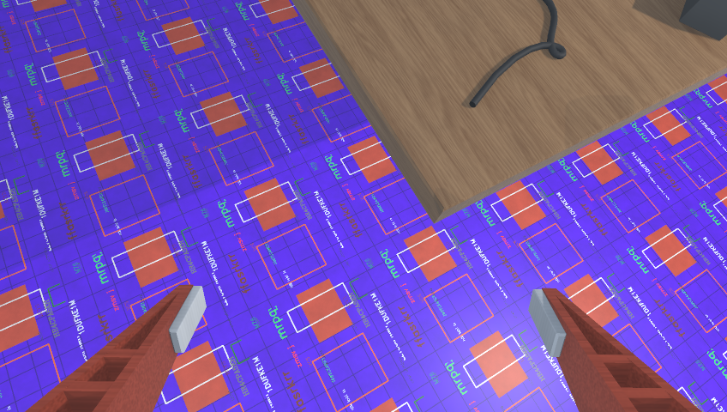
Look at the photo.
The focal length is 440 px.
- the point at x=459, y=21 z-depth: 41.6 centimeters
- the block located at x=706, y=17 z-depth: 43.6 centimeters
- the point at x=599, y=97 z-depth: 39.9 centimeters
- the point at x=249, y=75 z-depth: 142.2 centimeters
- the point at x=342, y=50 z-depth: 38.6 centimeters
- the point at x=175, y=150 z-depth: 128.7 centimeters
